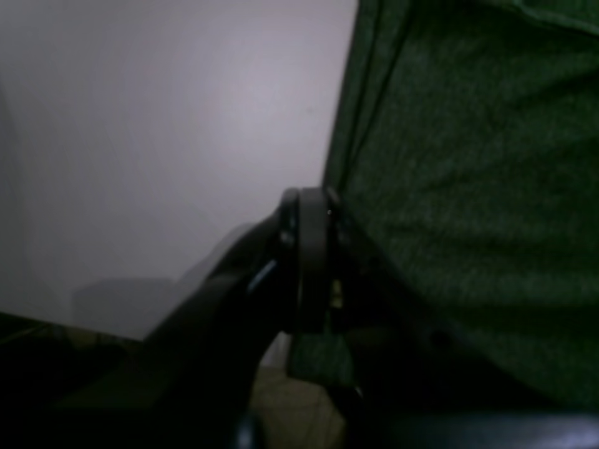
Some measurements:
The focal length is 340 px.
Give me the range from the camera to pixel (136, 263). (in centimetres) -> 15.9 cm
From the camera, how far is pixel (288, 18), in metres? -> 0.156 m
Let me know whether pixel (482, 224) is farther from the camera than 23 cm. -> no
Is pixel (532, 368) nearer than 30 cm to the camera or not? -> yes
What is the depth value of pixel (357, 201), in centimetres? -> 15.3 cm
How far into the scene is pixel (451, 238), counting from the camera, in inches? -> 5.9 in
